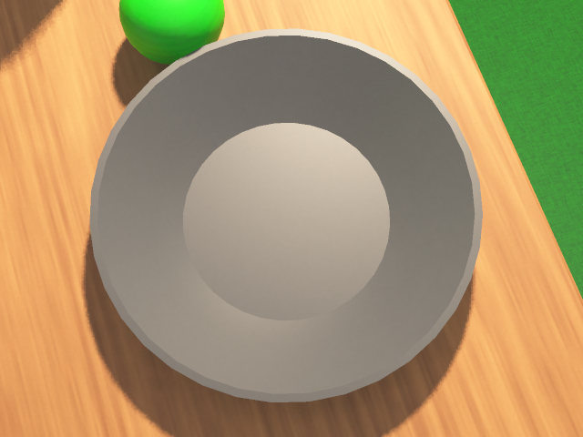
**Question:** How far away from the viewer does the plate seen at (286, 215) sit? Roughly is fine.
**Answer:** around 33 cm

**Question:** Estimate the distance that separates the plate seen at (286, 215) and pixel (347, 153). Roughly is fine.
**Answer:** around 4 cm

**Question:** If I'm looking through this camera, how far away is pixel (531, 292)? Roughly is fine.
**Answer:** around 33 cm

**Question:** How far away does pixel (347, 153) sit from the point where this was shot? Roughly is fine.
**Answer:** around 34 cm

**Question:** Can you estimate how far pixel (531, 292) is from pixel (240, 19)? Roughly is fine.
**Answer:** around 17 cm

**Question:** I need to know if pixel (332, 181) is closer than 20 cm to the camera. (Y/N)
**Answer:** N

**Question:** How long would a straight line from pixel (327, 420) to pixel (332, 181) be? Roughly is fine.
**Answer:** around 9 cm

